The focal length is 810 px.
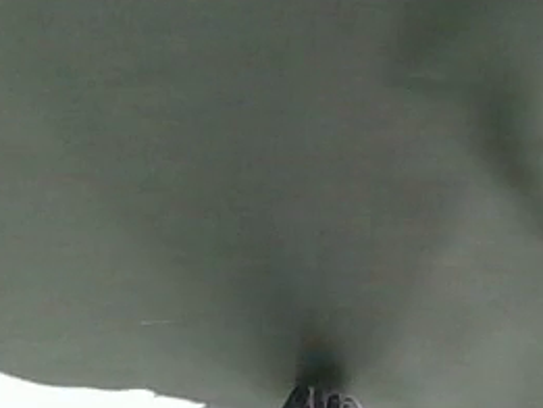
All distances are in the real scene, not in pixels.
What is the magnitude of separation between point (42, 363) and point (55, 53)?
93 mm

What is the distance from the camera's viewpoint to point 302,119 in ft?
0.618

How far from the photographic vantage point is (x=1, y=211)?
0.207m

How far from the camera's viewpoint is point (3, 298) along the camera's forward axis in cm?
22.3

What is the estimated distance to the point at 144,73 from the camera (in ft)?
0.615

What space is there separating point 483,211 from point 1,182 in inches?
4.62

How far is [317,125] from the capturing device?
0.620ft

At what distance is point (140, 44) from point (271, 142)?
0.035 metres

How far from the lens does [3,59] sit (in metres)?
0.188

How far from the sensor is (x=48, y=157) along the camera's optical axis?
0.198m

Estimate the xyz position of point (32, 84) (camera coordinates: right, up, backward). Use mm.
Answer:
(-53, 26, -190)

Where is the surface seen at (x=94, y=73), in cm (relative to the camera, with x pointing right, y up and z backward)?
(-3.9, 2.8, -18.8)

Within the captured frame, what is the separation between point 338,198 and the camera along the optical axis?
0.194 m

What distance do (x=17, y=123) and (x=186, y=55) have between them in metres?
0.043

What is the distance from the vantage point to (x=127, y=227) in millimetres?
204

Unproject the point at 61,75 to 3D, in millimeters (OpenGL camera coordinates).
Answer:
(-46, 28, -189)
